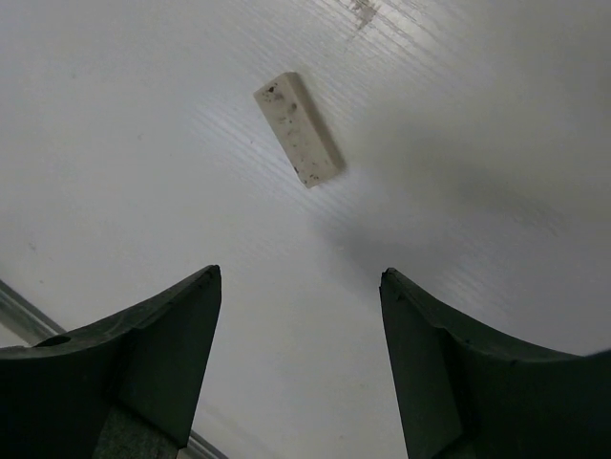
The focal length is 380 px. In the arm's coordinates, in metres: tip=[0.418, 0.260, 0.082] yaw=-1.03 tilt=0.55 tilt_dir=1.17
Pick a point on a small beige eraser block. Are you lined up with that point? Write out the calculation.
Small beige eraser block: at (298, 128)
Where the gripper would land: (343, 215)
Gap right in the picture ≈ -0.021 m
Gap up in the picture ≈ 0.046 m
Picture right, in the arm's axes = (cos(yaw), sin(yaw)) = (cos(-1.03), sin(-1.03)) = (0.515, -0.857)
Picture up, in the arm's axes = (-sin(yaw), cos(yaw)) = (0.857, 0.515)
Move = gap right × picture right + gap up × picture up = -0.021 × (0.515, -0.857) + 0.046 × (0.857, 0.515) = (0.029, 0.042) m
New position = tip + move = (0.418, 0.260) + (0.029, 0.042) = (0.447, 0.302) m
Length of the move = √(0.029² + 0.042²) = 0.051 m
Lined up (within 0.02 m)? 0.051 ≥ 0.02, so no
